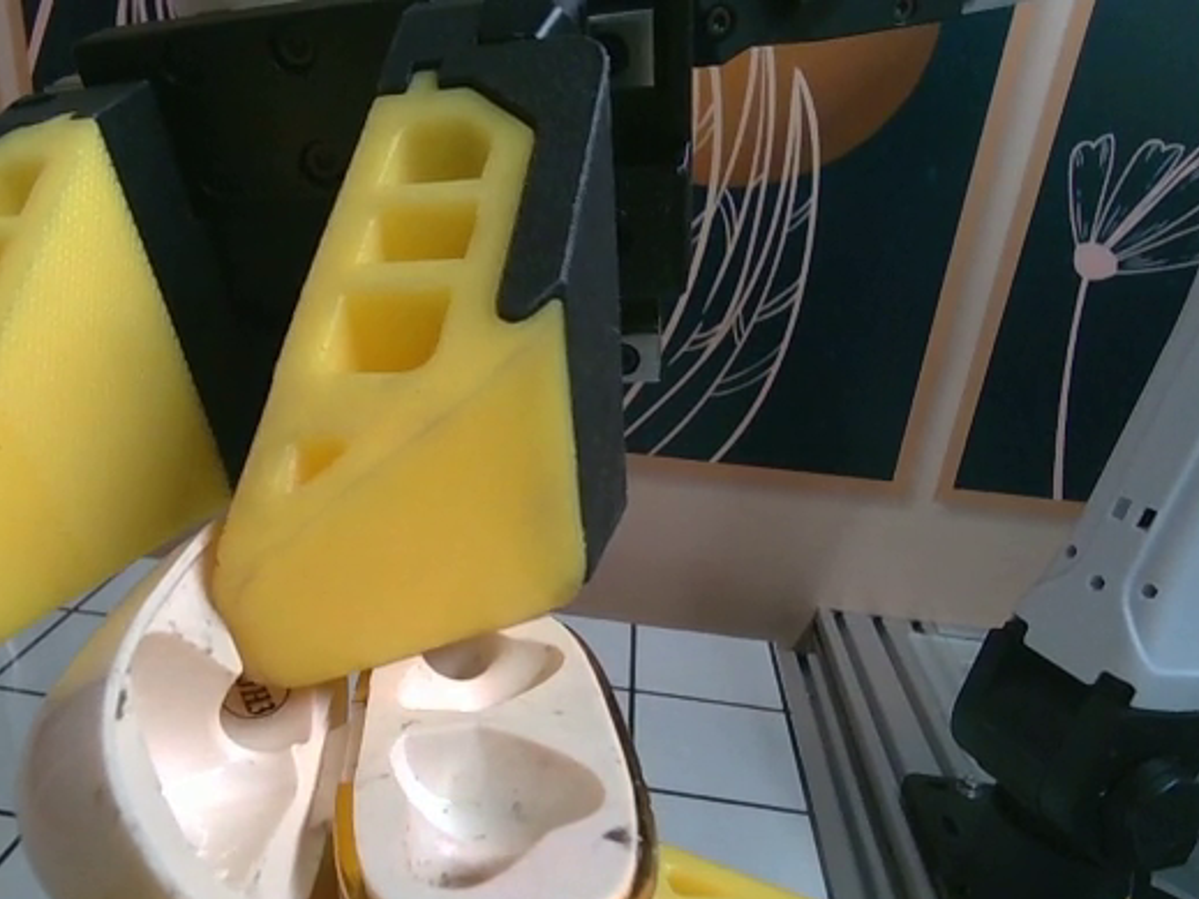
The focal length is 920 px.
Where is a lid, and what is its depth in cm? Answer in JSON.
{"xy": [176, 779], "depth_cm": 6.5}
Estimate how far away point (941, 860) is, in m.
0.465
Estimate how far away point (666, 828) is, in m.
0.487
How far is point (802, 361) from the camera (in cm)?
65.3
